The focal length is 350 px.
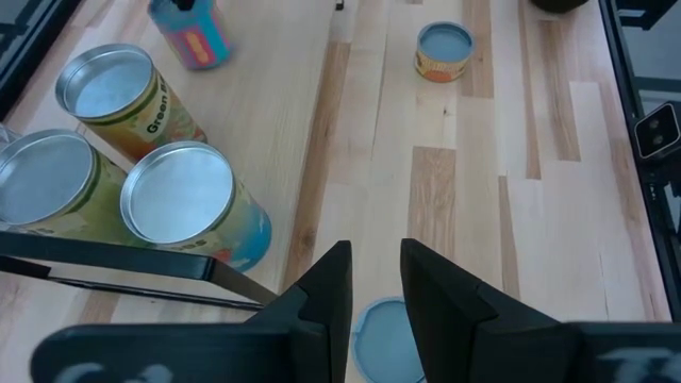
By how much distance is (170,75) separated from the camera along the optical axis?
0.383 m

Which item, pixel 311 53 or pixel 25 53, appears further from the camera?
pixel 25 53

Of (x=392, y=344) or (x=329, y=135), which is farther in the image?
(x=329, y=135)

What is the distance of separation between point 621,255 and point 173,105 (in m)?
0.422

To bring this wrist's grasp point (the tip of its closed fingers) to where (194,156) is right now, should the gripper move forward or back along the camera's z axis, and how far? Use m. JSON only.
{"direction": "forward", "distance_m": 0.111}

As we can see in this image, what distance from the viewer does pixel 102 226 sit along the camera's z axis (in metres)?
0.234

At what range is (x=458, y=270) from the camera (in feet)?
0.269

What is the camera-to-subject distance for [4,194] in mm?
215

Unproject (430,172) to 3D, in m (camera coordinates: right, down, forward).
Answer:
(0.092, -0.024, 0.365)

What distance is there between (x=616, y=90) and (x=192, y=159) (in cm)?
46.5

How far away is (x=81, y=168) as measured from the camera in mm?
218

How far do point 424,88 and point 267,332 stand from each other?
1.362ft

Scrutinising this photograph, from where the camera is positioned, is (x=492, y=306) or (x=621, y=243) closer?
(x=492, y=306)

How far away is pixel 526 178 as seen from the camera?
359mm

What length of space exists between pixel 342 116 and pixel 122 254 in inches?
11.42

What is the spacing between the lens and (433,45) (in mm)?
402

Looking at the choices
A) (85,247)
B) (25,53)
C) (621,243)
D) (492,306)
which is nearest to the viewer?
(492,306)

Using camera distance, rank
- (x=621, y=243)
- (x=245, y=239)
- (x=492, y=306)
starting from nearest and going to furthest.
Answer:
(x=492, y=306) → (x=245, y=239) → (x=621, y=243)

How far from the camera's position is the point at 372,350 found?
24.9 centimetres

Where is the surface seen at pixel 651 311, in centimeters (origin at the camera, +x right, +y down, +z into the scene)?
(27.2, 10.3, 30.2)

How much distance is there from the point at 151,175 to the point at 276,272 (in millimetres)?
122

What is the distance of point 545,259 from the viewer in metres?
0.324

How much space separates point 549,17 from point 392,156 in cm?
30.4

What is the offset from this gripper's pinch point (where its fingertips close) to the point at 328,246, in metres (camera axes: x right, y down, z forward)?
(-0.025, 0.031, 0.227)

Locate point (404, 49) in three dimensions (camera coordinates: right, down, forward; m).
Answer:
(0.078, -0.186, 0.439)

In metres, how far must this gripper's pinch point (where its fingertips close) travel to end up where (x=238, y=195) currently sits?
0.138

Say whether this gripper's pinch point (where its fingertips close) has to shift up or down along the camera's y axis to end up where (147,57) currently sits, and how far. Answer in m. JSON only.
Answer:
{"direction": "up", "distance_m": 0.119}
